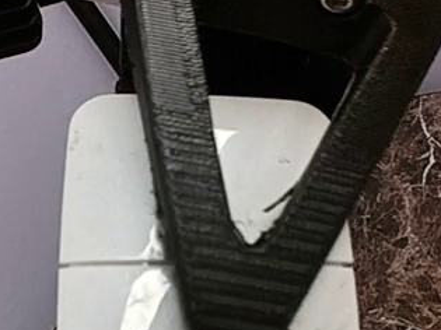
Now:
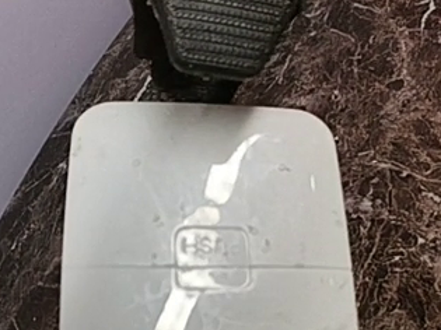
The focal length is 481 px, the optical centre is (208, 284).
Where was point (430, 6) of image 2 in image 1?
[430, 159]
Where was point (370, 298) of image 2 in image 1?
out of view
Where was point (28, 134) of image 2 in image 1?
hidden
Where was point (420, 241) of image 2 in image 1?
out of view
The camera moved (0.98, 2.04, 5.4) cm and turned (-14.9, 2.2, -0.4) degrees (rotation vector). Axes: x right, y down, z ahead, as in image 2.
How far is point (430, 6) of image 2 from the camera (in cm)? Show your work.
Same point in image 1: (430, 159)
Lens distortion: too large to triangulate
Estimated depth ≈ 40.5 cm
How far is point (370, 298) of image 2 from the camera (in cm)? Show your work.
Same point in image 1: out of view, so can't triangulate
Estimated depth ≈ 30.1 cm
